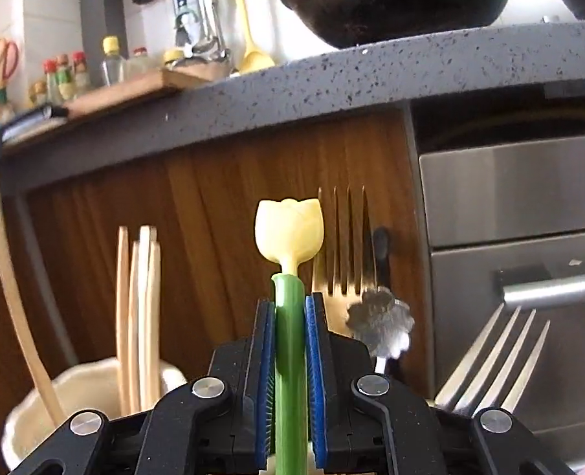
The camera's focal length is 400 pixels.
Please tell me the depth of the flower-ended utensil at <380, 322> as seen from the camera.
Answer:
Estimated at 145mm.
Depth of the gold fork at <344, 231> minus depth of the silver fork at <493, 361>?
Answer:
55mm behind.
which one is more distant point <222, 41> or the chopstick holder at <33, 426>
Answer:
Point <222, 41>, I'd say.
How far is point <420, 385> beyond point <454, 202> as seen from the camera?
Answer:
Estimated 52mm.
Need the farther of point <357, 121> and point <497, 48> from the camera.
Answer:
Point <357, 121> sits farther back.
